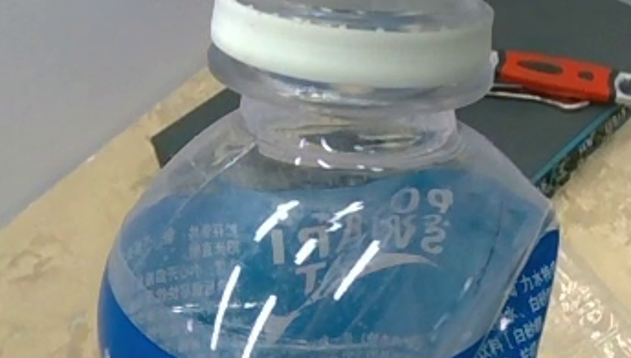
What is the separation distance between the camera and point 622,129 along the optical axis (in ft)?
2.449

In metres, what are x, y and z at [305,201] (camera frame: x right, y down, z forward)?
(-0.001, 0.003, 0.086)

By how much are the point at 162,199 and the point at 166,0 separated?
73.5 cm

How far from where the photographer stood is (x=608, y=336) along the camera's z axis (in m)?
0.547

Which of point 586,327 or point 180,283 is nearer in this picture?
point 180,283

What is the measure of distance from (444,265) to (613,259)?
0.604 metres

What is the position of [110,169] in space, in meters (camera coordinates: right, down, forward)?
(-0.196, -0.007, 0.774)

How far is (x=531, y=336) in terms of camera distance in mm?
99

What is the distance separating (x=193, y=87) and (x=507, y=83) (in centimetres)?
32.8

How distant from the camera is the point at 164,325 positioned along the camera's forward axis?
0.084m

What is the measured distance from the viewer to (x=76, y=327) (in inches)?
25.45

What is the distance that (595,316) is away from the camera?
55.5 centimetres

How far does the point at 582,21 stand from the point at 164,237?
77.6 centimetres

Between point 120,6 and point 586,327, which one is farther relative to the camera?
point 120,6

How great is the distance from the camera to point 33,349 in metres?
0.635

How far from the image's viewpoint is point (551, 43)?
30.47 inches

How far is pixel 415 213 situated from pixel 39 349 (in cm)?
61.0

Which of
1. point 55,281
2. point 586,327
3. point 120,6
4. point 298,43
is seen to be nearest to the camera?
point 298,43

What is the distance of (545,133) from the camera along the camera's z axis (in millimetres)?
687

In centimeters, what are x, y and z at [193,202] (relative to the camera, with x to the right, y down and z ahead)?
(-1.4, 0.3, 9.1)

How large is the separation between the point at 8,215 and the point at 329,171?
2.339ft

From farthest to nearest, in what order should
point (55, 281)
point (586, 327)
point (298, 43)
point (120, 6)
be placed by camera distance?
point (120, 6), point (55, 281), point (586, 327), point (298, 43)

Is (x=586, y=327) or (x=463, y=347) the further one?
(x=586, y=327)
